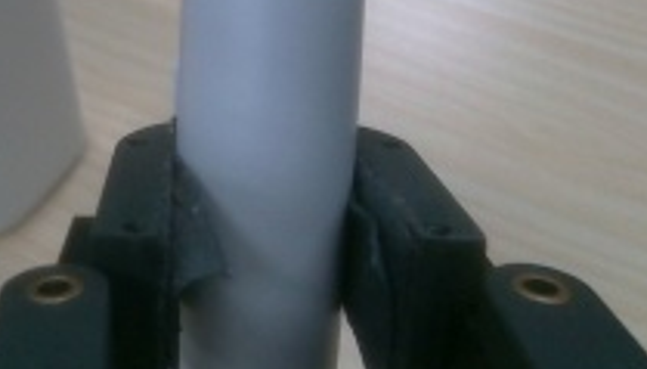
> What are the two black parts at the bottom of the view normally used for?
Gripping and holding objects
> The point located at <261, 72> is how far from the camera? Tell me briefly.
0.083 metres or so.
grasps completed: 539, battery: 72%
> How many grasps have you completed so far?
I have completed 539 grasps so far.
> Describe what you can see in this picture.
A smooth, pale grey cylinder stands between two black gripper fingers with brass-coloured rings, above a light wood-grain surface with part of another grey object at the left.
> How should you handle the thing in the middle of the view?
Hold it firmly and evenly from both sides, since its smooth, rounded surface could slip.
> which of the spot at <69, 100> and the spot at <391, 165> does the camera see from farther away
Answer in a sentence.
It's the spot at <69, 100>.
